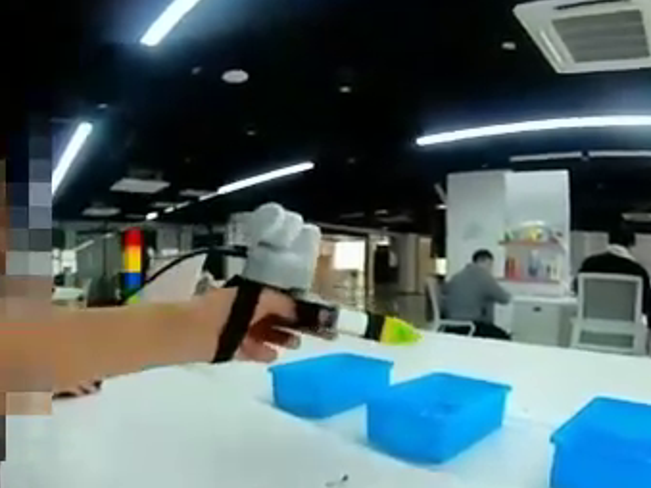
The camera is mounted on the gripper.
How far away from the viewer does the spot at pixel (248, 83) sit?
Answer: About 347 centimeters from the camera.
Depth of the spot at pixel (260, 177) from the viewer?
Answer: Approximately 517 centimeters.
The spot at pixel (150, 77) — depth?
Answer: The camera is 321 centimeters from the spot at pixel (150, 77).
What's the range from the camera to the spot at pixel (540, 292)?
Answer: The camera is 362 centimeters from the spot at pixel (540, 292).
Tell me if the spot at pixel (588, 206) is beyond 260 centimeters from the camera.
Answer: Yep
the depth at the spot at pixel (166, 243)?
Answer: Looks like 542 centimeters.
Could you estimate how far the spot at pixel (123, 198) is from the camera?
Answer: 527 centimeters, roughly.
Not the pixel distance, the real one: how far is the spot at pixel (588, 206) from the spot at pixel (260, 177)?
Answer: The distance is about 438 centimeters.
